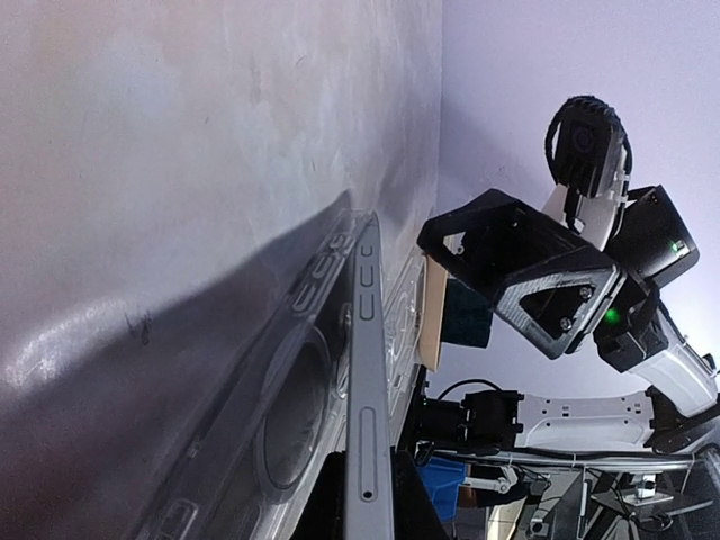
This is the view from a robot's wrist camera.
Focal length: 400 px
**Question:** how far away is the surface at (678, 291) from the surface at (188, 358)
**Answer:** About 78.8 cm, straight-line.

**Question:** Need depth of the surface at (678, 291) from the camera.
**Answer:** The depth is 56.3 cm.

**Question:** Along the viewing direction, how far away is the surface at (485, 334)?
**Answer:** Estimated at 47.4 cm.

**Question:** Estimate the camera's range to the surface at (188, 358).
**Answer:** Maybe 6.7 cm.

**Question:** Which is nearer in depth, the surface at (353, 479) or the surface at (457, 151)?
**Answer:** I'd say the surface at (353, 479).

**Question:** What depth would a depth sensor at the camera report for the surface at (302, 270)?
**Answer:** Roughly 11.5 cm from the viewpoint.

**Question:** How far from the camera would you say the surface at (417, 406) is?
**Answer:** Close to 52.1 cm.

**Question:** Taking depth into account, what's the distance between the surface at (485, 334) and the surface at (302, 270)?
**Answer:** Looks like 40.6 cm.

